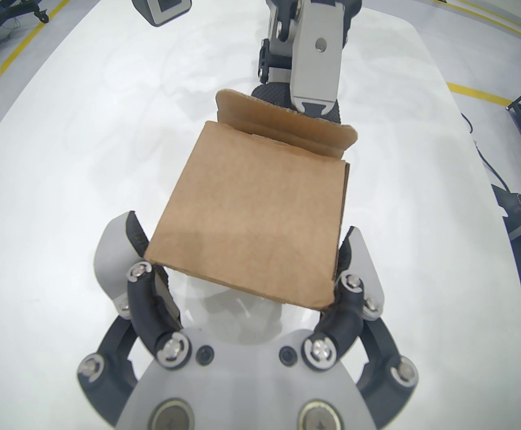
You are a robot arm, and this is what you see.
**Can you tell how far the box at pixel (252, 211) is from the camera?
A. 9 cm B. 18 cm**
A.

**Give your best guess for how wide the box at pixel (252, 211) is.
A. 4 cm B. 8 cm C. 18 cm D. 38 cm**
B.

